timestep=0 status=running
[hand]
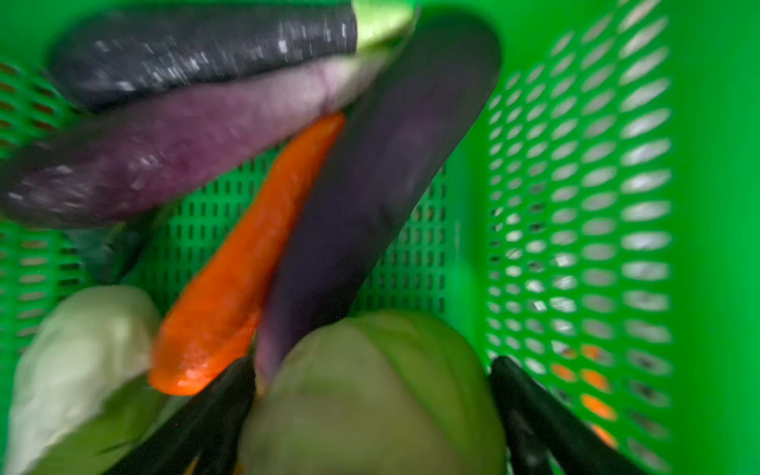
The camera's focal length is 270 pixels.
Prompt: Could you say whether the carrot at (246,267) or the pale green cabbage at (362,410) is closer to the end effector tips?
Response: the pale green cabbage

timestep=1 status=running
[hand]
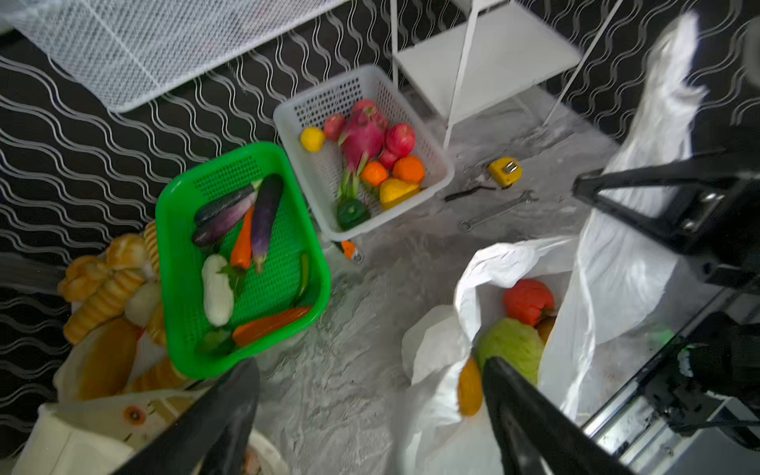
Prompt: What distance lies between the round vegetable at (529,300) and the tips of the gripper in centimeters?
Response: 42.8cm

